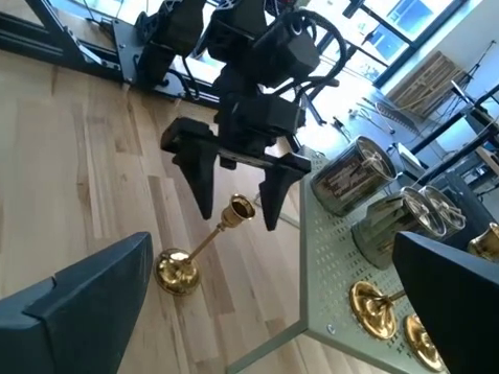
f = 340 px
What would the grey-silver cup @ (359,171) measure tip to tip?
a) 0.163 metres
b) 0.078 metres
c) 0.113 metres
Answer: c
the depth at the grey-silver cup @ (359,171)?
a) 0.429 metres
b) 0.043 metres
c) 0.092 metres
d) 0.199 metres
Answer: a
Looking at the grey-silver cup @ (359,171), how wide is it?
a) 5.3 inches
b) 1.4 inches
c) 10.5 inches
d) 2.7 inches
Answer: d
